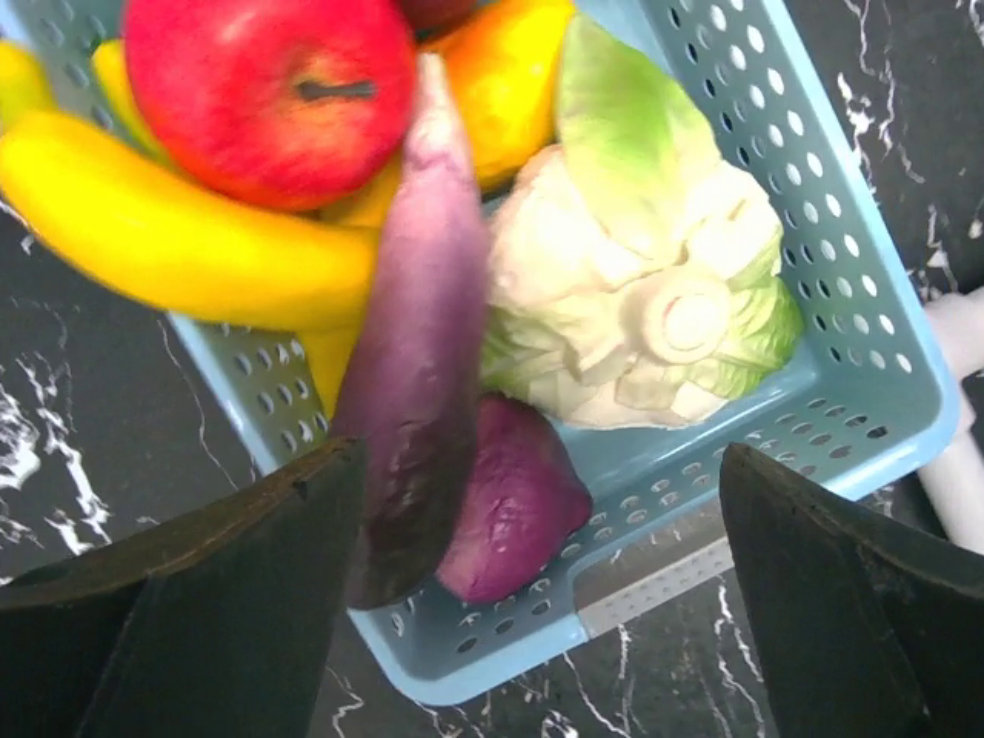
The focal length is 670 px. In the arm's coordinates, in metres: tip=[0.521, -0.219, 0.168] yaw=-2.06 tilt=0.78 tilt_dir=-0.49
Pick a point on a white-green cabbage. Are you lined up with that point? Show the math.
White-green cabbage: at (634, 294)
Where the gripper would land if it went straight down: (542, 404)
Gap right in the picture ≈ 0.029 m
Gap up in the picture ≈ 0.038 m
Picture right, in the arm's axes = (cos(yaw), sin(yaw)) = (cos(-2.06), sin(-2.06)) = (-0.470, -0.883)
Picture up, in the arm's axes = (-sin(yaw), cos(yaw)) = (0.883, -0.470)
Move = gap right × picture right + gap up × picture up = 0.029 × (-0.470, -0.883) + 0.038 × (0.883, -0.470) = (0.020, -0.043) m
New position = tip + move = (0.521, -0.219) + (0.020, -0.043) = (0.541, -0.262) m
Length of the move = √(0.020² + (-0.043)²) = 0.047 m
Lined up (within 0.02 m)? 0.047 ≥ 0.02, so no
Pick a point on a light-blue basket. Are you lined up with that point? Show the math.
Light-blue basket: at (854, 294)
Where the gripper would land if it went straight down: (542, 404)
Gap right in the picture ≈ 0.110 m
Gap up in the picture ≈ 0.039 m
Picture right, in the arm's axes = (cos(yaw), sin(yaw)) = (cos(-2.06), sin(-2.06)) = (-0.470, -0.883)
Picture up, in the arm's axes = (-sin(yaw), cos(yaw)) = (0.883, -0.470)
Move = gap right × picture right + gap up × picture up = 0.110 × (-0.470, -0.883) + 0.039 × (0.883, -0.470) = (-0.017, -0.115) m
New position = tip + move = (0.521, -0.219) + (-0.017, -0.115) = (0.504, -0.334) m
Length of the move = √((-0.017)² + (-0.115)²) = 0.116 m
Lined up (within 0.02 m)? 0.116 ≥ 0.02, so no
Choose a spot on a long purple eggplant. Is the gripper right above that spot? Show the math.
Long purple eggplant: at (420, 340)
Where the gripper would land if it went straight down: (542, 404)
Gap right in the picture ≈ -0.036 m
Gap up in the picture ≈ 0.024 m
Picture right, in the arm's axes = (cos(yaw), sin(yaw)) = (cos(-2.06), sin(-2.06)) = (-0.470, -0.883)
Picture up, in the arm's axes = (-sin(yaw), cos(yaw)) = (0.883, -0.470)
Move = gap right × picture right + gap up × picture up = -0.036 × (-0.470, -0.883) + 0.024 × (0.883, -0.470) = (0.038, 0.021) m
New position = tip + move = (0.521, -0.219) + (0.038, 0.021) = (0.559, -0.198) m
Length of the move = √(0.038² + 0.021²) = 0.043 m
Lined up (within 0.02 m)? 0.043 ≥ 0.02, so no
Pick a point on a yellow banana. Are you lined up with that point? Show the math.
Yellow banana: at (174, 231)
Where the gripper would land if it went straight down: (542, 404)
Gap right in the picture ≈ -0.099 m
Gap up in the picture ≈ 0.054 m
Picture right, in the arm's axes = (cos(yaw), sin(yaw)) = (cos(-2.06), sin(-2.06)) = (-0.470, -0.883)
Picture up, in the arm's axes = (-sin(yaw), cos(yaw)) = (0.883, -0.470)
Move = gap right × picture right + gap up × picture up = -0.099 × (-0.470, -0.883) + 0.054 × (0.883, -0.470) = (0.094, 0.062) m
New position = tip + move = (0.521, -0.219) + (0.094, 0.062) = (0.615, -0.157) m
Length of the move = √(0.094² + 0.062²) = 0.113 m
Lined up (within 0.02 m)? 0.113 ≥ 0.02, so no
